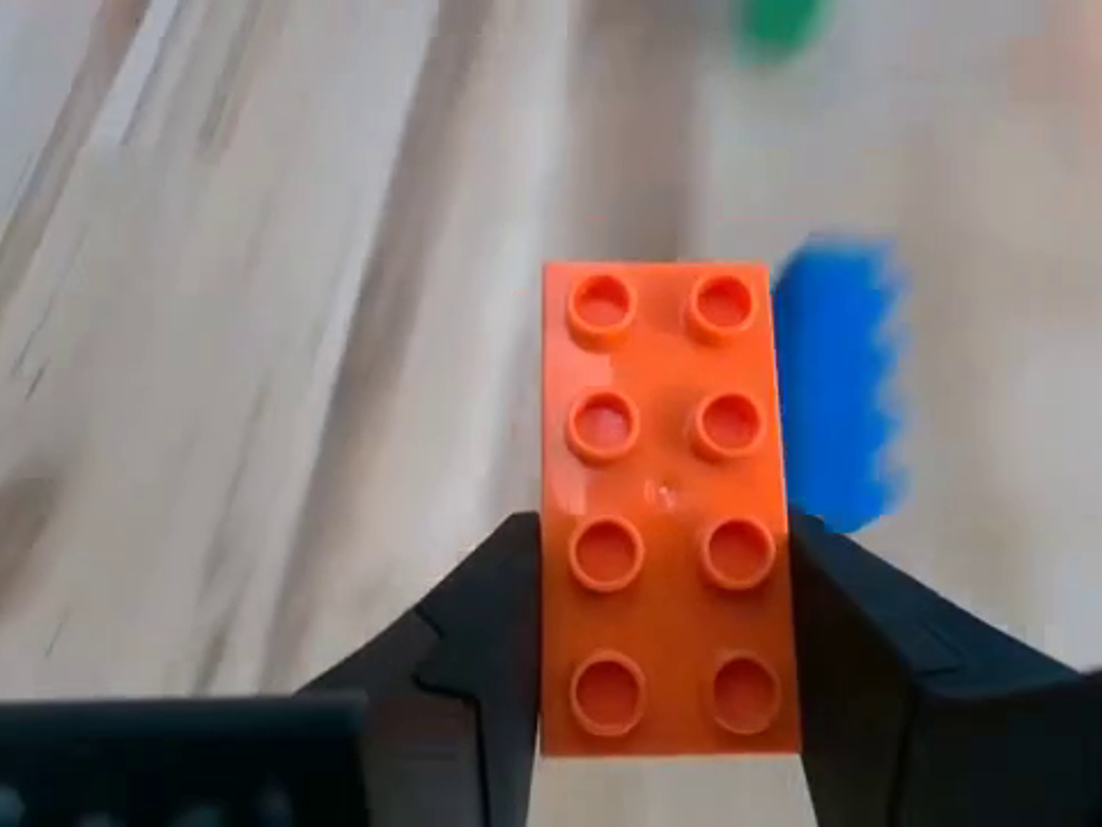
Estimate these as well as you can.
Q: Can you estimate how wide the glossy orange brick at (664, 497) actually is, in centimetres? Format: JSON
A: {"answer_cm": 3.0}
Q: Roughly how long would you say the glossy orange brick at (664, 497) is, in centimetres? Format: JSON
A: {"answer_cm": 6.0}
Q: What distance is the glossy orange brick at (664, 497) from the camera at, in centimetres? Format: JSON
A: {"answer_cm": 9.1}
